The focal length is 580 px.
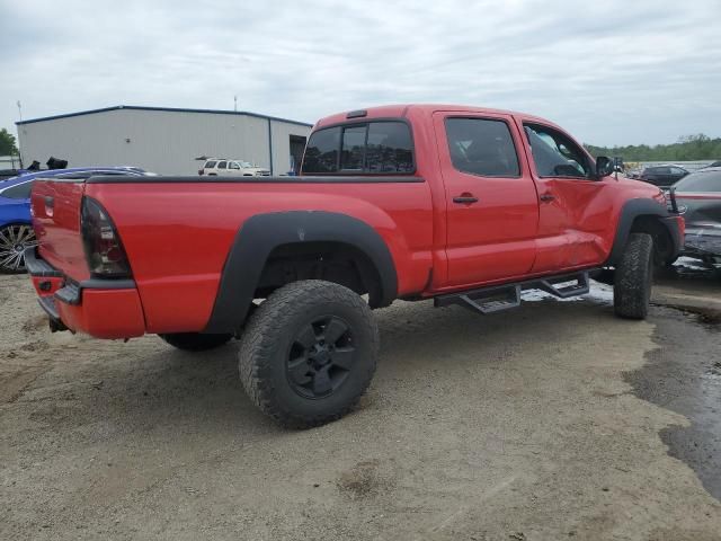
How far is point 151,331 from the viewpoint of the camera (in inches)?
116

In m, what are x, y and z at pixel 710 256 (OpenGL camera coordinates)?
(4.34, 0.17, -7.18)

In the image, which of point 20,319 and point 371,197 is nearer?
point 371,197

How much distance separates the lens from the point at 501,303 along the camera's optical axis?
4383 millimetres

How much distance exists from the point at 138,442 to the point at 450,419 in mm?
1804

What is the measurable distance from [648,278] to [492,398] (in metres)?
2.71

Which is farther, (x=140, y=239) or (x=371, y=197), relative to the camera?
(x=371, y=197)

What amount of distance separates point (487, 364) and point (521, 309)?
6.50 ft

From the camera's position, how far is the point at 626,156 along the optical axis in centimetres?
6850

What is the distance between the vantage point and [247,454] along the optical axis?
10.1ft

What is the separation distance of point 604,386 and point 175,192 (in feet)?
9.92

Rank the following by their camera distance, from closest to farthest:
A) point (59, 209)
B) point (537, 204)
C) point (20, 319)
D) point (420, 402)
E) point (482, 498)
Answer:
point (482, 498) < point (59, 209) < point (420, 402) < point (537, 204) < point (20, 319)

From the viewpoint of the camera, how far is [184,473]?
290 cm

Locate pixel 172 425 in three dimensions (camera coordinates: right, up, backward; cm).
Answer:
(-114, -94, -350)

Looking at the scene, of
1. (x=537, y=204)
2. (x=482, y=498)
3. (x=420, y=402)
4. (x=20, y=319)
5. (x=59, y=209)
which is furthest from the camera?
(x=20, y=319)

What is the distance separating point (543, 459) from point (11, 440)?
9.59 ft

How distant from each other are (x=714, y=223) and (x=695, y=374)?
152 inches

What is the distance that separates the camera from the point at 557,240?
4.80 m

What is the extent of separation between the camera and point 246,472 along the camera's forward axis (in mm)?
2898

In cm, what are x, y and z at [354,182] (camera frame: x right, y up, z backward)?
(-4, 54, -350)

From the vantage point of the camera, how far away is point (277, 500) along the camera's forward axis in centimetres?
264

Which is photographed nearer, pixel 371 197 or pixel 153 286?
pixel 153 286

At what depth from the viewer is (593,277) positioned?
19.0 ft
